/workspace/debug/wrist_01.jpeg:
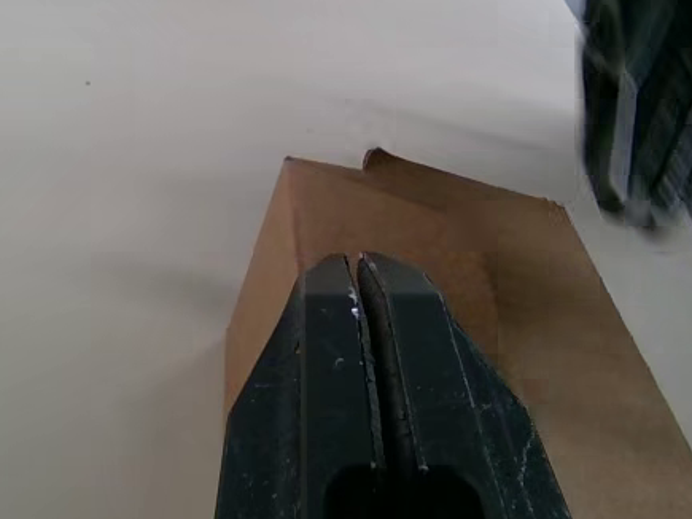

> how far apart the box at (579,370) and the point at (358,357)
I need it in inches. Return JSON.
{"result_in": 2.3}
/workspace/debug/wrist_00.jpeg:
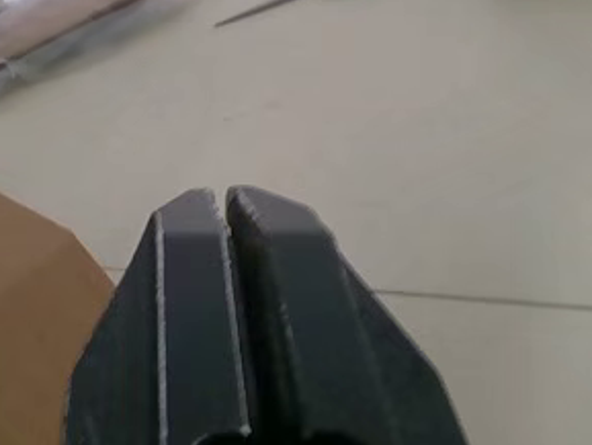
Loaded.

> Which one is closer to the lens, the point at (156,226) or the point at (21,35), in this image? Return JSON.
{"result": "point at (156,226)"}
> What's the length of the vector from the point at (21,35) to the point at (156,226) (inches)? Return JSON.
{"result_in": 22.0}
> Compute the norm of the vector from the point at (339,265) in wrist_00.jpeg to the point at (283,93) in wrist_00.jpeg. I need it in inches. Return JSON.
{"result_in": 15.8}
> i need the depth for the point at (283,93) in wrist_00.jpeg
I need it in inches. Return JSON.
{"result_in": 18.5}
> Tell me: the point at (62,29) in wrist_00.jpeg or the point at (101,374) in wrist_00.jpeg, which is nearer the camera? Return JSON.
{"result": "point at (101,374) in wrist_00.jpeg"}
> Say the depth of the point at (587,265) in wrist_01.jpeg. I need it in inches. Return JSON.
{"result_in": 5.1}
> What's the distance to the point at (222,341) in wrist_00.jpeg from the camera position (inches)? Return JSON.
{"result_in": 2.6}
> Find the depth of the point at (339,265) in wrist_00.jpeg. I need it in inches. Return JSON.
{"result_in": 3.0}
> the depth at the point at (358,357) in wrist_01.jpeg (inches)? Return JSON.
{"result_in": 2.7}
